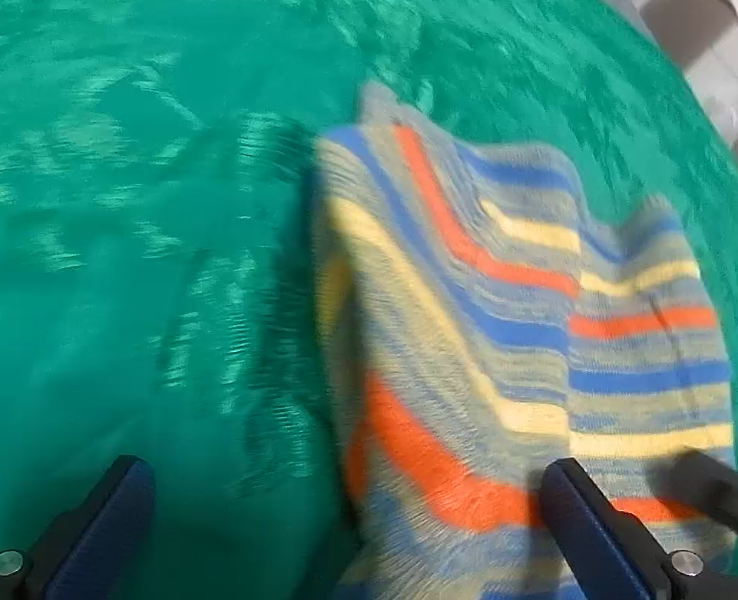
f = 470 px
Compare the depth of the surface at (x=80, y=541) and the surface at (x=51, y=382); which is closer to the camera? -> the surface at (x=80, y=541)
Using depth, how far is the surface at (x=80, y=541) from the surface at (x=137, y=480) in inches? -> approximately 0.9 inches
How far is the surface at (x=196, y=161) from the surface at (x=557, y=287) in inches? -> approximately 4.9 inches
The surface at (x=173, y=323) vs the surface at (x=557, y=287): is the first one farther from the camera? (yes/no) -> no
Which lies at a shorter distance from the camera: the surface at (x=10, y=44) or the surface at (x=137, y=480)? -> the surface at (x=137, y=480)
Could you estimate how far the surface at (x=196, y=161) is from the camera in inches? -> approximately 5.5 inches
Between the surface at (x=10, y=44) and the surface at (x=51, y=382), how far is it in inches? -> approximately 5.5 inches
